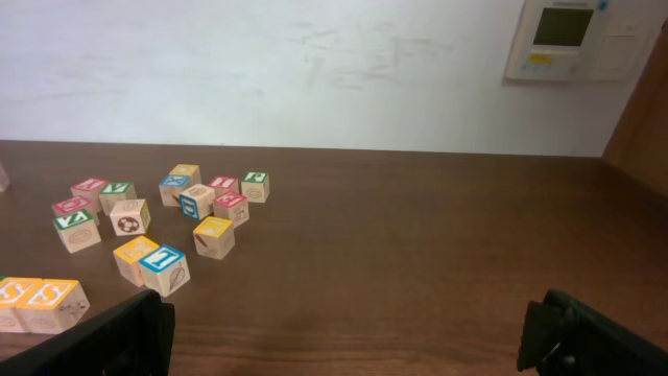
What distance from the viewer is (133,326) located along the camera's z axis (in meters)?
0.076

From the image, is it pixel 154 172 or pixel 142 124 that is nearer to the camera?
pixel 154 172

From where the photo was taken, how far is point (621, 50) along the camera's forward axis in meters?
0.552

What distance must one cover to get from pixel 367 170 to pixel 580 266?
30.8 centimetres

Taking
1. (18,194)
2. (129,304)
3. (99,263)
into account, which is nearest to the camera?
(129,304)

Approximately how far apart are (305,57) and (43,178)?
0.430 meters

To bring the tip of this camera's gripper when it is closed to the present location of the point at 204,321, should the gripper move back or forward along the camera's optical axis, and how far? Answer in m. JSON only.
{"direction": "forward", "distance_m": 0.195}

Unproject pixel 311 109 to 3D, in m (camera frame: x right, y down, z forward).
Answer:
(-0.034, -0.136, 0.591)

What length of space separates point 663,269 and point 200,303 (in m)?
0.494

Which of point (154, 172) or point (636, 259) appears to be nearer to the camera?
point (636, 259)

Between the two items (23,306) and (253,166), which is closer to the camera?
(23,306)

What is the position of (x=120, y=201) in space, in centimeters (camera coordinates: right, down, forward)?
(-24.2, 1.6, 38.7)

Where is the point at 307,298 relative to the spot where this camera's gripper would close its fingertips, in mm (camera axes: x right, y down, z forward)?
(-22, 69, 222)

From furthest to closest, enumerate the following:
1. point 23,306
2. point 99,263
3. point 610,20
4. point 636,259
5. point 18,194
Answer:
point 610,20, point 18,194, point 636,259, point 99,263, point 23,306

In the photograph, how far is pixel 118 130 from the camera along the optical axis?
59.7 centimetres

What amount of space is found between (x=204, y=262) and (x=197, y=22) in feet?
1.239

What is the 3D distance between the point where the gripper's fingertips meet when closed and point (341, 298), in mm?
235

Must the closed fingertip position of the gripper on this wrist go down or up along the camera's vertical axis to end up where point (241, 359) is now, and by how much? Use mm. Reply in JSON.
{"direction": "down", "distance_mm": 98}

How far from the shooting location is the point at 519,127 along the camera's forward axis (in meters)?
0.622

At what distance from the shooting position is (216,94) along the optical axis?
0.573 meters

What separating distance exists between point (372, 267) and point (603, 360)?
0.969ft

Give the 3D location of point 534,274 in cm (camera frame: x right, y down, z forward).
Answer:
(21.8, 9.3, 35.9)

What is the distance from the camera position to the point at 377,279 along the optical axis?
13.51 inches

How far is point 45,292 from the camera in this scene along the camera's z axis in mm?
270

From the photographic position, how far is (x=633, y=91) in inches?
23.35

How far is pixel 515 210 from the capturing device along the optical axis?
0.471 meters

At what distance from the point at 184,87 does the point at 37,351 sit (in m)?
0.577
